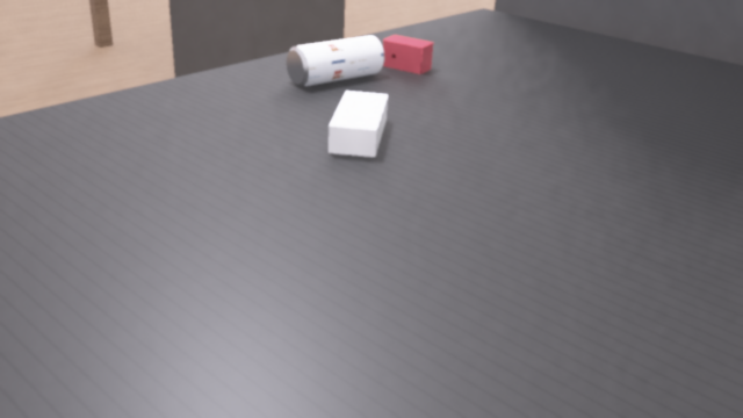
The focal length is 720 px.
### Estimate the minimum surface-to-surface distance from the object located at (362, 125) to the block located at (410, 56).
0.201 metres

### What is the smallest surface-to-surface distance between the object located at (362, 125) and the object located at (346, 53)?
0.101 metres

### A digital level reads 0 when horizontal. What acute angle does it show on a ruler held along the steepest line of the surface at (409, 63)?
90 deg

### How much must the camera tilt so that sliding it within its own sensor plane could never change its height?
62 deg

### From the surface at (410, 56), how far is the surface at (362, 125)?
0.317 metres

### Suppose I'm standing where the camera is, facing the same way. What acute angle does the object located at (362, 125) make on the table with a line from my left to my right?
83 deg

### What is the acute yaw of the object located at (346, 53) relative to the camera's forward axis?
52 deg

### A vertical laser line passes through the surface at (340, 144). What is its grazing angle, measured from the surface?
0 deg

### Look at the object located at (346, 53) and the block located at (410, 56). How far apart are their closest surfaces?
0.030 metres

